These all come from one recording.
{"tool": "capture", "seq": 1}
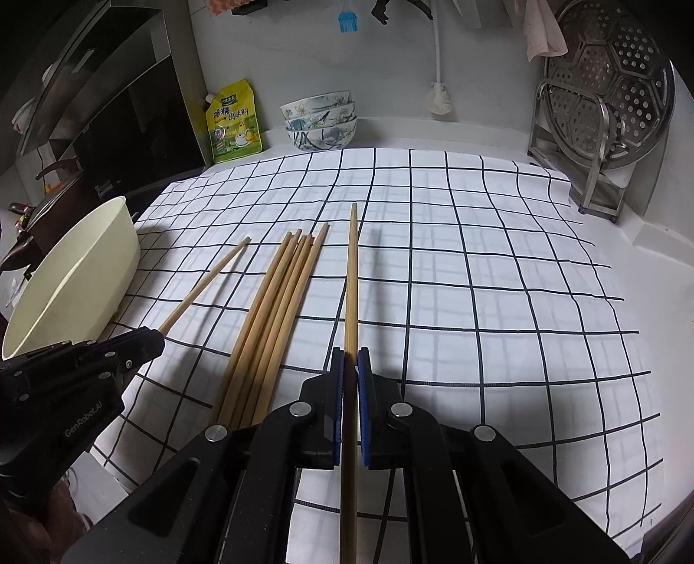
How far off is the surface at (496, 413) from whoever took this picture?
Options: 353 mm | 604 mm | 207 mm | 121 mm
121 mm
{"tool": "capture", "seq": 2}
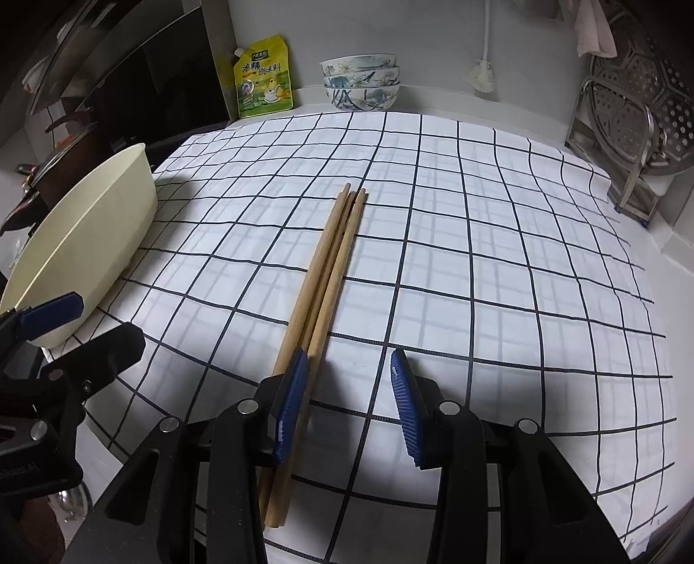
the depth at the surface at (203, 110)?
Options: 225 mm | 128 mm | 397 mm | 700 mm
397 mm
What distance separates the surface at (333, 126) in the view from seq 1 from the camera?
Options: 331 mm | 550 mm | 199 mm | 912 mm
331 mm
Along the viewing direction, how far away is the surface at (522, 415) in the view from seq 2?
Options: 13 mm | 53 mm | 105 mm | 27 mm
105 mm
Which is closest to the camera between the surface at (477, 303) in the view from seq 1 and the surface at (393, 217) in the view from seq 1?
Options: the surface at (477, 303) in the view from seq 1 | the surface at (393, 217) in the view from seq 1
the surface at (477, 303) in the view from seq 1
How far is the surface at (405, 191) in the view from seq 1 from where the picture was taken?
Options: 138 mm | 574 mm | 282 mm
282 mm
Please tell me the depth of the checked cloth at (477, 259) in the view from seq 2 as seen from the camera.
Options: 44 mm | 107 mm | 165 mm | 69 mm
165 mm
